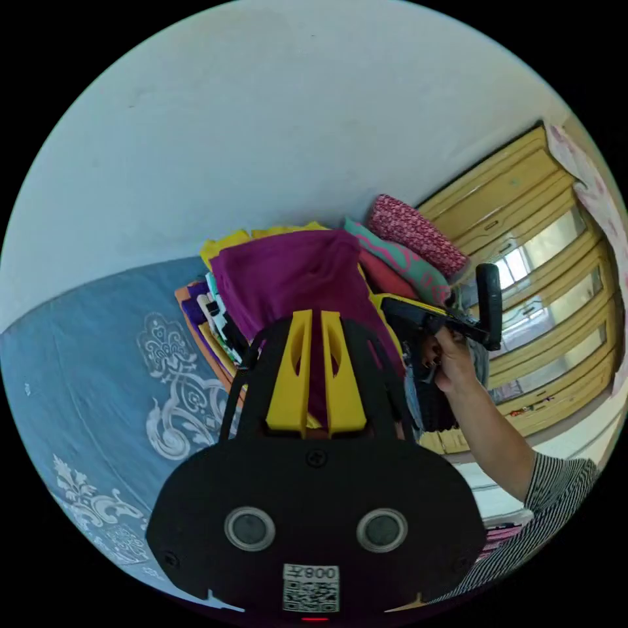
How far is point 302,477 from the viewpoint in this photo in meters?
0.042

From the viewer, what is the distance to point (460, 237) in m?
0.580

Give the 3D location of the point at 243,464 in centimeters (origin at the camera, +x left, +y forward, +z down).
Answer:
(2.2, 4.3, 4.4)

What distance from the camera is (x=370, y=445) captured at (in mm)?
50

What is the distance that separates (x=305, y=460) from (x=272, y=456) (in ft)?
0.034

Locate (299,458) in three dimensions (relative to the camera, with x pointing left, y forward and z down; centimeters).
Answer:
(0.5, 4.7, 4.2)

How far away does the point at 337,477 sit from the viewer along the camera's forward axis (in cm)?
4.2

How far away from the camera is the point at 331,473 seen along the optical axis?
0.043 m

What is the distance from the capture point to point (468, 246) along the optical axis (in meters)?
0.566

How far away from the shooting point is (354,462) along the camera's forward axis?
0.046 metres

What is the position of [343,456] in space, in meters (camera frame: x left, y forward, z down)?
(-0.008, 0.047, 0.042)

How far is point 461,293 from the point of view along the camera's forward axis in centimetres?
67.7

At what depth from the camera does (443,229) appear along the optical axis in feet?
2.049
